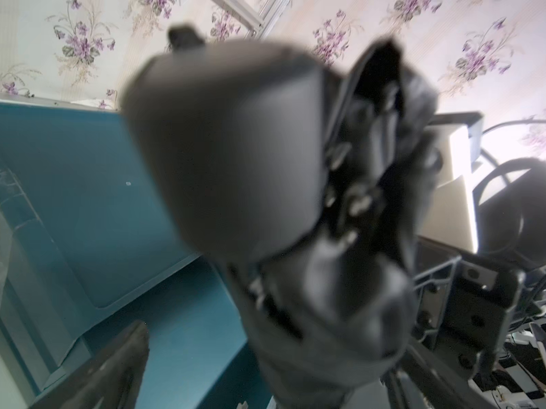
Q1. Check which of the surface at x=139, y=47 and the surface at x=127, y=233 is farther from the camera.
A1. The surface at x=139, y=47

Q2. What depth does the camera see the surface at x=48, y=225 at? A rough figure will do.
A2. About 0.17 m

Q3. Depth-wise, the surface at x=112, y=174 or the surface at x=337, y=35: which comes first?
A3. The surface at x=112, y=174

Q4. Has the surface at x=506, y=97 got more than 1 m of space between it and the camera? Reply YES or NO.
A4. NO

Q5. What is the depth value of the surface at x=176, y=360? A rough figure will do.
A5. About 0.25 m

